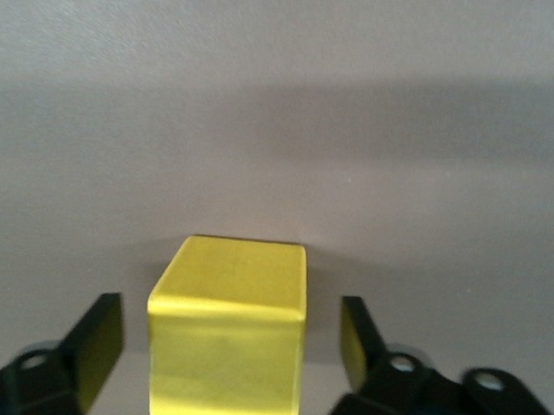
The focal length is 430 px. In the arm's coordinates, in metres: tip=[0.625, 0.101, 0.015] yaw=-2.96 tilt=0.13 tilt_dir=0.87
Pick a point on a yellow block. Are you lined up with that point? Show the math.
Yellow block: pixel (230, 331)
Where the gripper would land: (235, 311)
Offset right in the picture ~ 0.005 m
Offset up in the picture ~ 0.014 m (measured parallel to the ground, though from here the point appears below the landing spot)
Picture right, in the arm's axes = (cos(yaw), sin(yaw)) = (cos(-2.96), sin(-2.96)) = (-0.984, -0.181)
Picture up, in the arm's axes = (-sin(yaw), cos(yaw)) = (0.181, -0.984)
Move = offset right * picture right + offset up * picture up = 0.005 * (-0.984, -0.181) + 0.014 * (0.181, -0.984) = (-0.002, -0.015) m
Goal = tip + move = (0.625, 0.101) + (-0.002, -0.015) = (0.623, 0.086) m
Length of the move = sqrt((-0.002)**2 + (-0.015)**2) = 0.015 m
Lined up (within 0.02 m)? 0.015 < 0.02, so yes
